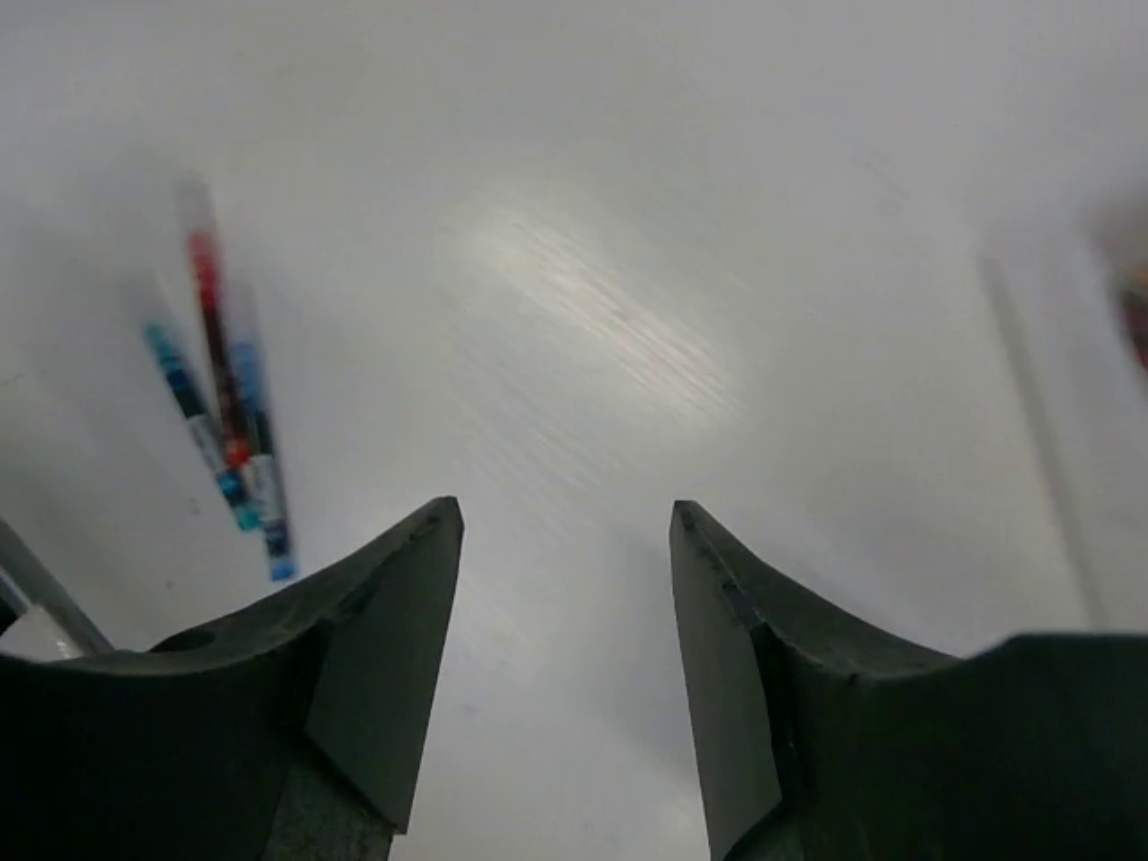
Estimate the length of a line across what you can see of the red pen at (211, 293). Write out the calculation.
Physical size ≈ 14.4 cm
Opposite edges: (190, 180), (243, 466)
Apparent size = √((243 - 190)² + (466 - 180)²) = 291 px
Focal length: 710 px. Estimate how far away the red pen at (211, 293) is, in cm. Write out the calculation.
Distance = focal length × physical size / apparent size = 710 × 14.4 / 291 = 35.1 cm
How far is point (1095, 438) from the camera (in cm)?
25.0
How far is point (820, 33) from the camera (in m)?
0.280
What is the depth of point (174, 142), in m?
0.345
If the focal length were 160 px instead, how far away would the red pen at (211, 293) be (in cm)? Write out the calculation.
Distance = focal length × physical size / apparent size = 160 × 14.4 / 291 = 7.9 cm
